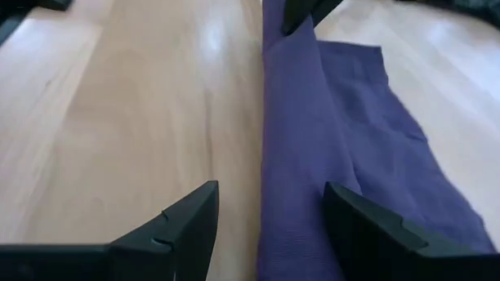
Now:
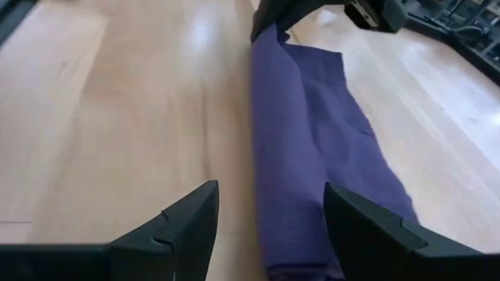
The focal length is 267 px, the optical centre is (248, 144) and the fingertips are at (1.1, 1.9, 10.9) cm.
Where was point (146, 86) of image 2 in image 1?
[142, 98]
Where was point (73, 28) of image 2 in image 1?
[61, 42]
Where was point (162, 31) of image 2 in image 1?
[162, 36]
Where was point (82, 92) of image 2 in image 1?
[68, 111]
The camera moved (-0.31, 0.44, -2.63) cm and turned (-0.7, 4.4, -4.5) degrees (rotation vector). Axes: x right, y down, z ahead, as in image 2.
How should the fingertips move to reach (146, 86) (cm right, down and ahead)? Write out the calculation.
In image 1: (142, 98)
Lens distortion: small
Without the rotation = (142, 98) rotated by (0.7, -4.4, 4.5) degrees = (121, 84)
Disparity in x = 121 - 146 = -25 px
Pixels from centre = 121 - 248 = -127 px
Depth = (focal length * move right - pixels from centre * move ahead) / disparity = (267 * (-0.31) - (-127) * (-2.63)) / (-25) = (-82.77 - 334.01) / (-25) = -416.78 / (-25) = 16.7 cm
Right of the camera = (x - centre x) * depth / focal length = (146 - 248) * 16.7 / 267 = -6.4 cm
Down from the camera = (y - centre y) * depth / focal length = (86 - 144) * 16.7 / 267 = -3.6 cm
From the fingertips = (right, down, depth) - fingertips = (-6.4, -3.6, 16.7) - (1.1, 1.9, 10.9) = (-7.5, -5.5, 5.8) cm
Between the fingers? no
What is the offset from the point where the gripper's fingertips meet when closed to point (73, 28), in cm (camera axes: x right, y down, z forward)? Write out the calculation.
In image 1: (61, 42)
Lens distortion: small
Without the rotation = (61, 42) rotated by (0.7, -4.4, 4.5) degrees = (37, 16)
Disparity in x = 37 - 73 = -36 px
Pixels from centre = 37 - 248 = -211 px
Depth = (focal length * move right - pixels from centre * move ahead) / disparity = (267 * (-0.31) - (-211) * (-2.63)) / (-36) = (-82.77 - 554.93) / (-36) = -637.7 / (-36) = 17.7 cm
Right of the camera ≈ -11.8 cm
Down from the camera ≈ -7.8 cm
From the fingertips = (right, down, depth) - fingertips = (-11.8, -7.8, 17.7) - (1.1, 1.9, 10.9) = (-12.9, -9.7, 6.8) cm
Between the fingers? no
